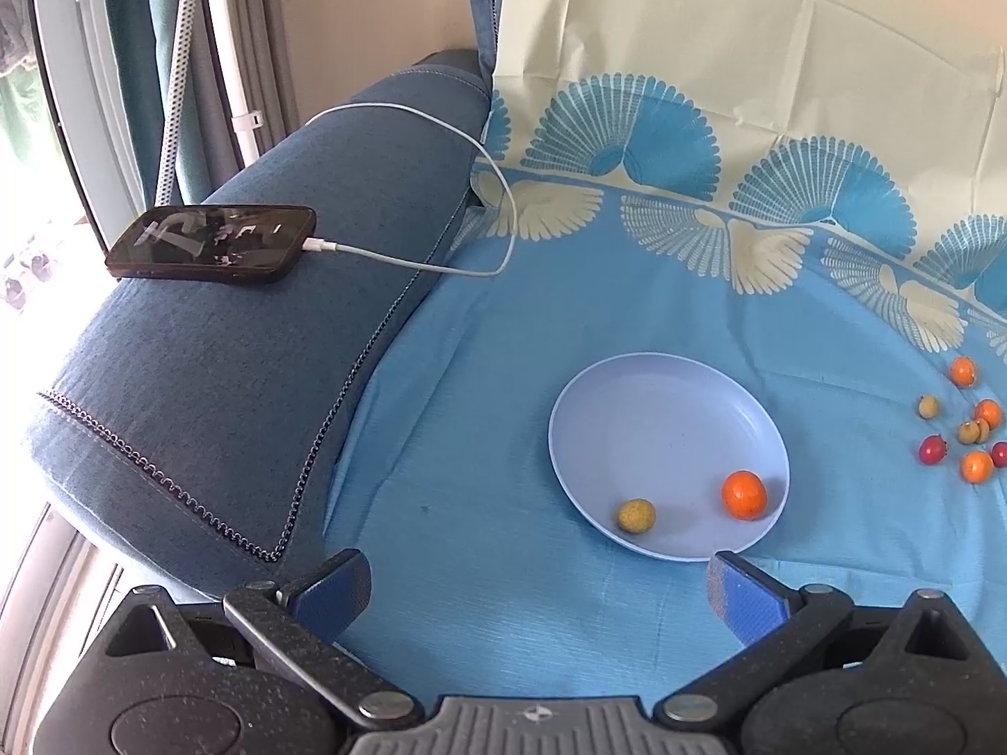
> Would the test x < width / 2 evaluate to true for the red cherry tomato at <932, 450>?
no
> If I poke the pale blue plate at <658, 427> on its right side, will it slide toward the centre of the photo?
yes
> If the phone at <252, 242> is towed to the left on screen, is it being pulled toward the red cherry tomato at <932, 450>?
no
